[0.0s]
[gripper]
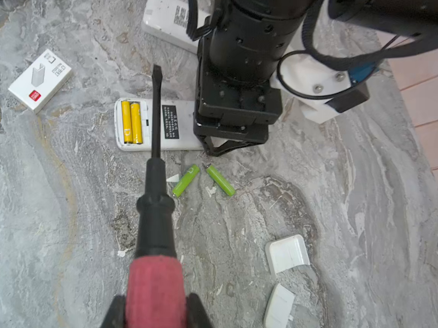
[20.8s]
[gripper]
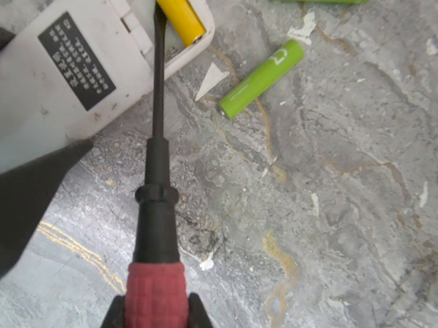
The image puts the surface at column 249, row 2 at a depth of 13 cm.
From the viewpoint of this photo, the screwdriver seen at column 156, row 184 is 9 cm away.
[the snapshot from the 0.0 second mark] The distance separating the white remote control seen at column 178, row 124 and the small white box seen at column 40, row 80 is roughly 15 cm.
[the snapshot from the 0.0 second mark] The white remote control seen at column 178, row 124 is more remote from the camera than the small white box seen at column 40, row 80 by 7 cm.
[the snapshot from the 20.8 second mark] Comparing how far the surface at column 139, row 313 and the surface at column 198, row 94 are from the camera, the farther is the surface at column 198, row 94.
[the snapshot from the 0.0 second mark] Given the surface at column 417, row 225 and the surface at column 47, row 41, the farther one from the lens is the surface at column 417, row 225.
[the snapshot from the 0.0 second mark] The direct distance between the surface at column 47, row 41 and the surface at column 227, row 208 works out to 27 cm.
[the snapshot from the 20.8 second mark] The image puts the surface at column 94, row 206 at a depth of 13 cm.
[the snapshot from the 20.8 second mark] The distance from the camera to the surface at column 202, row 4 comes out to 11 cm.
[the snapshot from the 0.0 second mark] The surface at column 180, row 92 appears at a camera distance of 32 cm.
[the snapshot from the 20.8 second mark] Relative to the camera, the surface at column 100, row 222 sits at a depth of 13 cm.
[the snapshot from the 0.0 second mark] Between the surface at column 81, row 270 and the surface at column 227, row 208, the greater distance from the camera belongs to the surface at column 227, row 208.
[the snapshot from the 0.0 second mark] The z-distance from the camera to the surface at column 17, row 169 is 20 cm.
